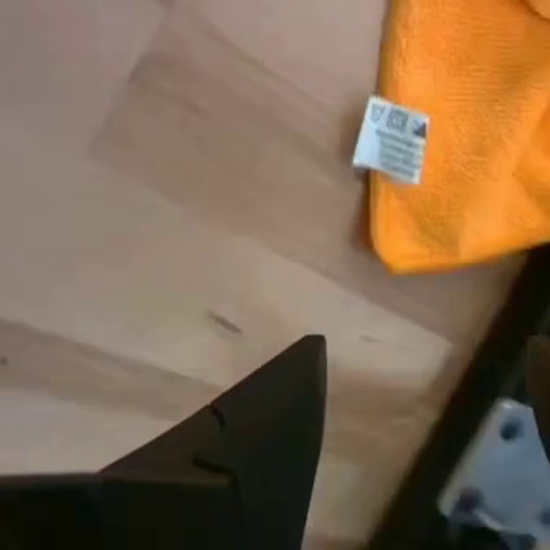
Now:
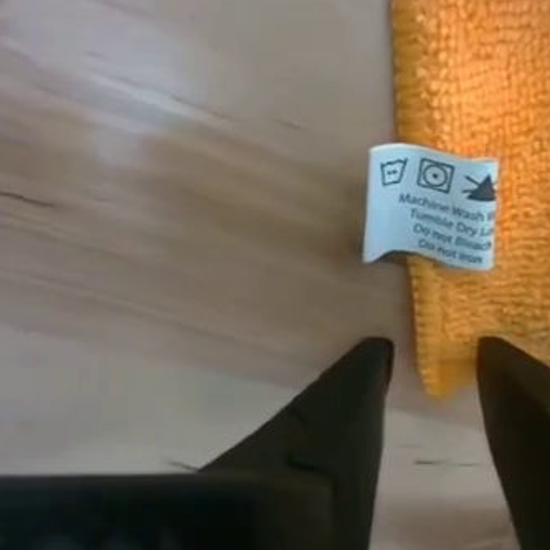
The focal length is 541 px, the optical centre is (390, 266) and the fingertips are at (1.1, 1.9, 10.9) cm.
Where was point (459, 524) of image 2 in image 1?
[384, 395]
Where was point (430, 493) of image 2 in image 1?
[368, 365]
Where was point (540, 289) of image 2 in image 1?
[441, 201]
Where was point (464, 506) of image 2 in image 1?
[390, 381]
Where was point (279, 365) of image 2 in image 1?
[295, 246]
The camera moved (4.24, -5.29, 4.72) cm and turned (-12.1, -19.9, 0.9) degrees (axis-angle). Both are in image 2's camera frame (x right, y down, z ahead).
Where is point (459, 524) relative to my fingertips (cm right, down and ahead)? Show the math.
Match in image 1: (384, 395)
Lens distortion: small
With the camera's turn undone = (384, 395) rotated by (12.1, 19.9, -0.9) degrees = (578, 280)
Parallax in y = 280 - 524 = -244 px
Pixels from centre = 280 - 266 = 14 px
Depth = (focal length × move down - pixels from centre × move ahead) / parallax = (541 × (-5.29) - 14 × 4.72) / (-244) = (-2861.89 - 66.08) / (-244) = -2927.97 / (-244) = 12.0 cm
Right of the camera = (x - centre x) × depth / focal length = (459 - 390) × 12.0 / 541 = 1.5 cm
Down from the camera = (y - centre y) × depth / focal length = (524 - 266) × 12.0 / 541 = 5.7 cm
Offset = (right, down, depth) - fingertips = (1.5, 5.7, 12.0) - (1.1, 1.9, 10.9) = (0.4, 3.8, 1.1) cm
Between the fingers? no
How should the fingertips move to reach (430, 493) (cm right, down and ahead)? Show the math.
Match in image 1: (368, 365)
Lens distortion: small
With the camera's turn undone = (368, 365) rotated by (12.1, 19.9, -0.9) degrees = (562, 249)
Parallax in y = 249 - 493 = -244 px
Pixels from centre = 249 - 266 = -17 px
Depth = (focal length × move down - pixels from centre × move ahead) / parallax = (541 × (-5.29) - (-17) × 4.72) / (-244) = (-2861.89 - (-80.24)) / (-244) = -2781.65 / (-244) = 11.4 cm
Right of the camera = (x - centre x) × depth / focal length = (430 - 390) × 11.4 / 541 = 0.8 cm
Down from the camera = (y - centre y) × depth / focal length = (493 - 266) × 11.4 / 541 = 4.8 cm
Offset = (right, down, depth) - fingertips = (0.8, 4.8, 11.4) - (1.1, 1.9, 10.9) = (-0.3, 2.9, 0.5) cm
Between the fingers? no
